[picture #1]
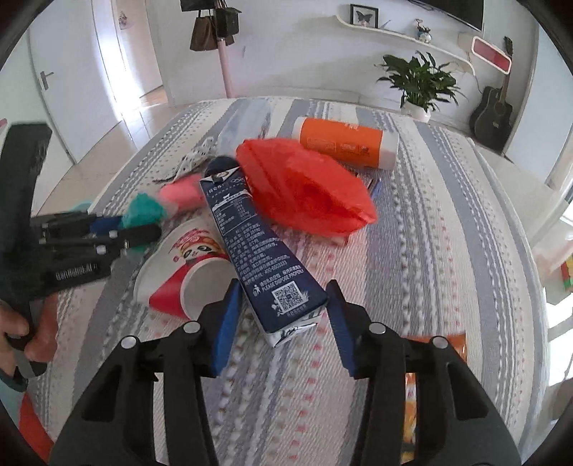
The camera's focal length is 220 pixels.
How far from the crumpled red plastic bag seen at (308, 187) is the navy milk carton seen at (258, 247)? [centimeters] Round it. approx. 5 centimeters
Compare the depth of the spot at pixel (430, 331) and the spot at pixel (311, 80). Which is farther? the spot at pixel (311, 80)
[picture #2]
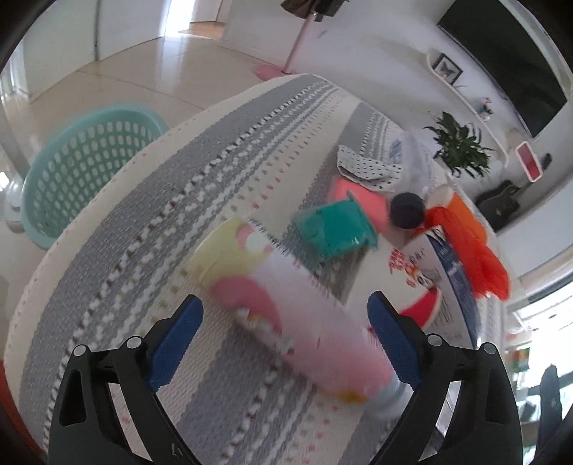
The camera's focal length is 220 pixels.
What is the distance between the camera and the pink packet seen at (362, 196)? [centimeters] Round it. approx. 19 centimeters
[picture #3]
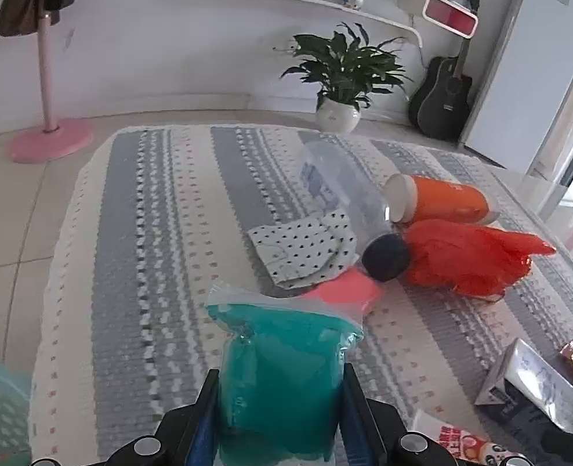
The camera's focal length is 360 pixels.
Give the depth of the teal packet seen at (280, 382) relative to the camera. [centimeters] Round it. approx. 9 centimeters
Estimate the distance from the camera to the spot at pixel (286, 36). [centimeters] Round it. approx. 148 centimeters
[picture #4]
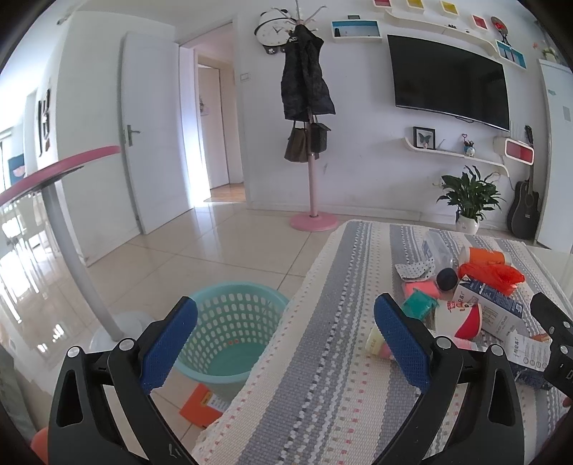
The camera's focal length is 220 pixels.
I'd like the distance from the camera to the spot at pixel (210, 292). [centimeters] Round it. approx. 49 centimeters
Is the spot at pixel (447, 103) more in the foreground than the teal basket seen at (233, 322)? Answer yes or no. no
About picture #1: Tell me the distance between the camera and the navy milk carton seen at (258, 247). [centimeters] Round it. approx. 12 centimeters
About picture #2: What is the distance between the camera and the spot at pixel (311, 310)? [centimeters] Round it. approx. 11 centimeters
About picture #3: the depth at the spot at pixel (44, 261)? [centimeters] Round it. approx. 72 centimeters
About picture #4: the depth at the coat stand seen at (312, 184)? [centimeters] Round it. approx. 157 centimeters
